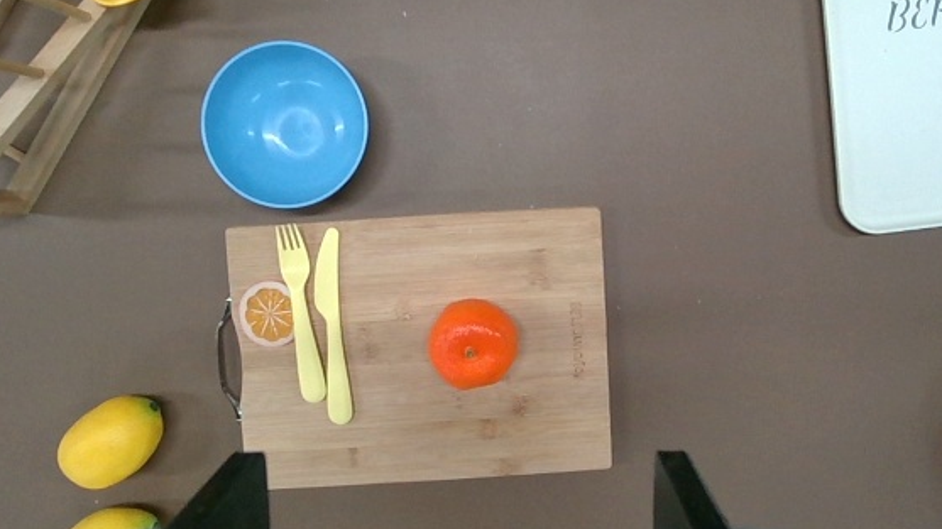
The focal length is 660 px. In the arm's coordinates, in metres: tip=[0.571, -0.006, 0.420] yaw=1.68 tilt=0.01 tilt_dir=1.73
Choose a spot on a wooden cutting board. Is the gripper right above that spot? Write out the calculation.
Wooden cutting board: pixel (418, 430)
Where the gripper would land: (489, 248)
Offset right in the image: about -0.067 m
Offset up in the image: about -0.161 m
Image right, in the arm's axes = (cos(yaw), sin(yaw)) = (cos(1.68), sin(1.68)) = (-0.109, 0.994)
Image up, in the arm's axes = (-sin(yaw), cos(yaw)) = (-0.994, -0.109)
Move = offset right * image right + offset up * image up = -0.067 * (-0.109, 0.994) + (-0.161) * (-0.994, -0.109) = (0.167, -0.049) m
Target = tip + move = (0.571, -0.006) + (0.167, -0.049) = (0.738, -0.055) m
Distance to move = sqrt(0.167^2 + (-0.049)^2) = 0.174 m
Lined up (within 0.02 m)? 0.174 >= 0.02, so no
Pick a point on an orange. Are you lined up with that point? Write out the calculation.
Orange: pixel (474, 333)
Where the gripper would land: (489, 248)
Offset right in the image: about -0.013 m
Offset up in the image: about -0.060 m
Image right, in the arm's axes = (cos(yaw), sin(yaw)) = (cos(1.68), sin(1.68)) = (-0.109, 0.994)
Image up, in the arm's axes = (-sin(yaw), cos(yaw)) = (-0.994, -0.109)
Move = offset right * image right + offset up * image up = -0.013 * (-0.109, 0.994) + (-0.060) * (-0.994, -0.109) = (0.061, -0.006) m
Target = tip + move = (0.571, -0.006) + (0.061, -0.006) = (0.632, -0.012) m
Distance to move = sqrt(0.061^2 + (-0.006)^2) = 0.061 m
Lined up (within 0.02 m)? 0.061 >= 0.02, so no
